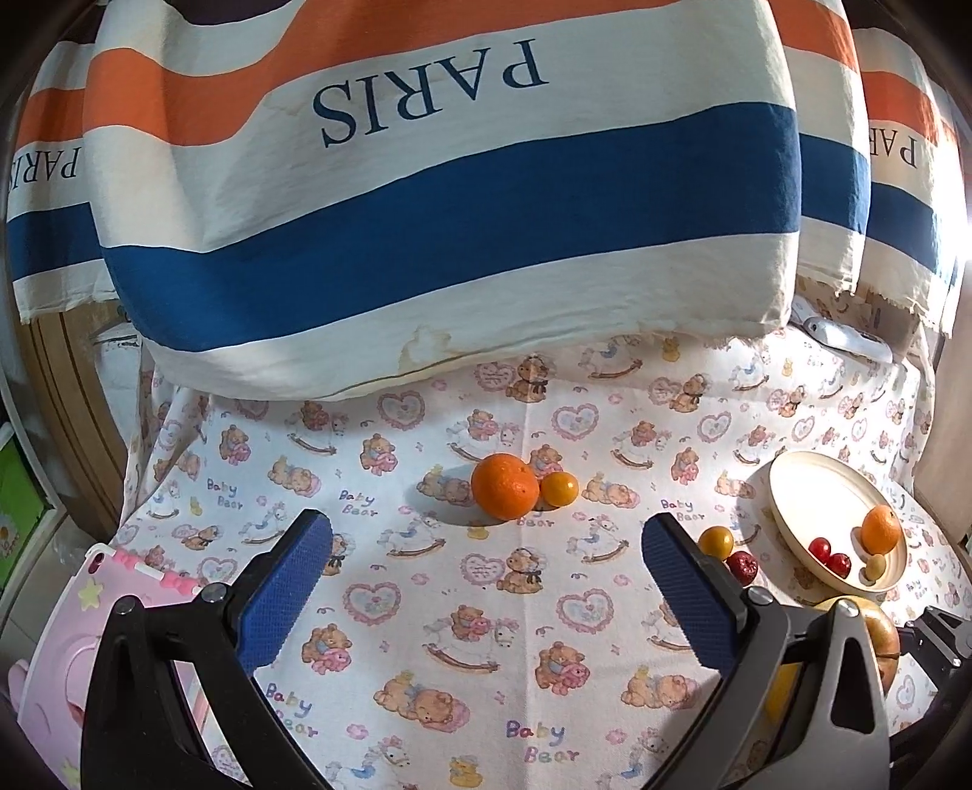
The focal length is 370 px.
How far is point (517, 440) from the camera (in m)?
0.289
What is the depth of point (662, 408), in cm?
27.7
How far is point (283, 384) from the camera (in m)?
0.182
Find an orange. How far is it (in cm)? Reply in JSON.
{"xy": [504, 484], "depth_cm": 25.1}
